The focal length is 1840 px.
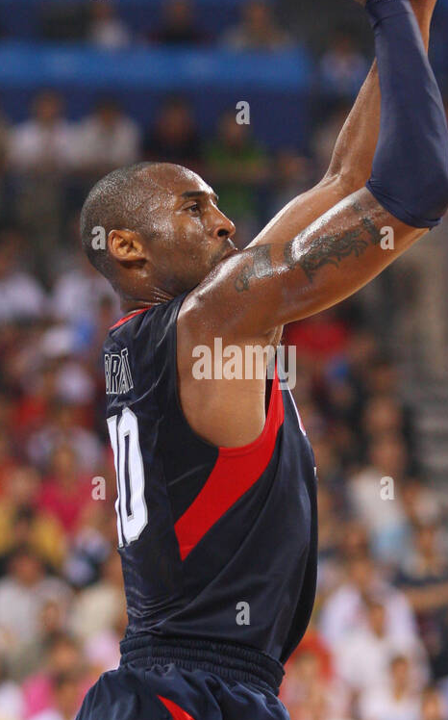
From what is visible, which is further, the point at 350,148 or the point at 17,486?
the point at 17,486

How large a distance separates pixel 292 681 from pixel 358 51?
6.49 m

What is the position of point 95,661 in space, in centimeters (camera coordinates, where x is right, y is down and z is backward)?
(-70, 165, -1004)

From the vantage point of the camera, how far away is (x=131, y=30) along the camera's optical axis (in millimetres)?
15353

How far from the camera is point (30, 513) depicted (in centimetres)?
1116

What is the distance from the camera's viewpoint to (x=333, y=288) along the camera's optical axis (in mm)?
3945

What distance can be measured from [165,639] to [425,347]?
9535 mm

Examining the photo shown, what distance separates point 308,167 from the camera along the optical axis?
43.7 ft

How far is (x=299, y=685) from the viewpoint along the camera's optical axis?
32.5 feet

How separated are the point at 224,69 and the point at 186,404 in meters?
10.6

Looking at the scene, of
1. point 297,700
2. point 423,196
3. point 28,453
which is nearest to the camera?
point 423,196

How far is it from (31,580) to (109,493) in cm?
85

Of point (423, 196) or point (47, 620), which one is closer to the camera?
point (423, 196)

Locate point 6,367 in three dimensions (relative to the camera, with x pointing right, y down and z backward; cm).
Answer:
(-145, 5, -1224)

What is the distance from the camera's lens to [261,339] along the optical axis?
4.04 meters

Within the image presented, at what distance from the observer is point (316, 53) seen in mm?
15771

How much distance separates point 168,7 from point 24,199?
2.53 metres

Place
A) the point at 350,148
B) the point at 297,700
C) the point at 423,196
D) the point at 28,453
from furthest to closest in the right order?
the point at 28,453 > the point at 297,700 > the point at 350,148 > the point at 423,196

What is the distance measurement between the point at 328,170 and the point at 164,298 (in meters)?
0.67

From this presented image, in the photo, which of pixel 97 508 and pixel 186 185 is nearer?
pixel 186 185

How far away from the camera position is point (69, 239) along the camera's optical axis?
13.3m

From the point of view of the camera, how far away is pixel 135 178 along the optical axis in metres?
4.39

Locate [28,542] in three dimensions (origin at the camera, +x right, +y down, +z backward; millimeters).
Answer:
(-1159, 1079, -10871)
